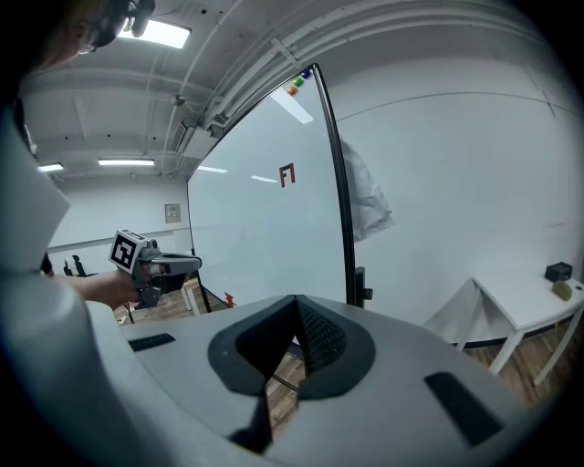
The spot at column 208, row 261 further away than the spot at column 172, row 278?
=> Yes
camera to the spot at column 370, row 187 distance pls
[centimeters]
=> About 26.1 centimetres
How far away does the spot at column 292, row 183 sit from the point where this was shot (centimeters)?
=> About 34.5 centimetres
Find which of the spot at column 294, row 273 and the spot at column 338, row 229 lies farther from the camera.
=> The spot at column 294, row 273
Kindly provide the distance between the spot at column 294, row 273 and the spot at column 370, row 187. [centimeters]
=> About 29.0 centimetres
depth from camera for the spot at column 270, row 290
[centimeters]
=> About 45.1 centimetres
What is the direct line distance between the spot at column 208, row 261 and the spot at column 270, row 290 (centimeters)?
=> About 58.7 centimetres
